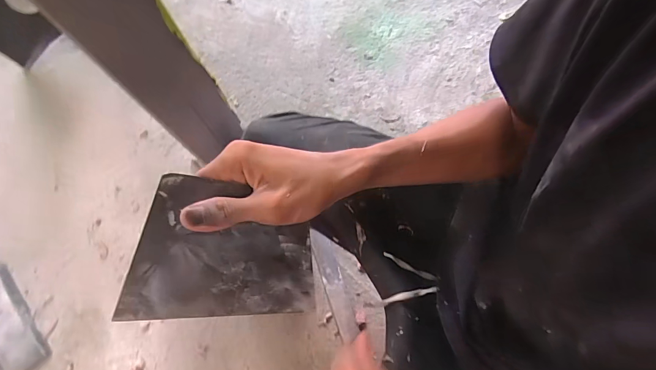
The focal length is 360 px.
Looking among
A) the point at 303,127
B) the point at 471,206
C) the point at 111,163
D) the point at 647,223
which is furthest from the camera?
the point at 111,163

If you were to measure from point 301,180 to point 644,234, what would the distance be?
217 mm

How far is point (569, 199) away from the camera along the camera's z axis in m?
0.268

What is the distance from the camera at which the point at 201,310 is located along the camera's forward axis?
0.838 feet

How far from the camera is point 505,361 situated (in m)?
0.385

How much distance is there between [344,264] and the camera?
0.728 metres

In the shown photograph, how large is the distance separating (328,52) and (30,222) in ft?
2.679

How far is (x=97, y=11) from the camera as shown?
0.368 metres

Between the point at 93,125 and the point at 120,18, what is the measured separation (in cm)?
60.5

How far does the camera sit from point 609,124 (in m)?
0.230

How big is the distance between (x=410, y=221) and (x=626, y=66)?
287 mm

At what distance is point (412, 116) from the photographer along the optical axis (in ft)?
2.903

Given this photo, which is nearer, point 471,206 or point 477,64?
point 471,206

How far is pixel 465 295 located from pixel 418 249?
0.254 feet

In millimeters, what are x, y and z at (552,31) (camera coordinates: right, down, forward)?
(187, -128, 300)

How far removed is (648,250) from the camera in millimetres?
214

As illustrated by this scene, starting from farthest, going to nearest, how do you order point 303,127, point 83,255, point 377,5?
1. point 377,5
2. point 83,255
3. point 303,127

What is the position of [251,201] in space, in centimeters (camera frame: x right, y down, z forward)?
(-5.4, 1.2, 25.5)

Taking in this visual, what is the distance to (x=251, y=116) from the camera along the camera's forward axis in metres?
0.875

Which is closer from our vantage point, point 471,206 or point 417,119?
point 471,206

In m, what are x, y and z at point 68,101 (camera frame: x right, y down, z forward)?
(-0.652, -0.210, 0.906)

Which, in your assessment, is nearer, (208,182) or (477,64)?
(208,182)

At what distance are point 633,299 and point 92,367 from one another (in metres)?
0.831
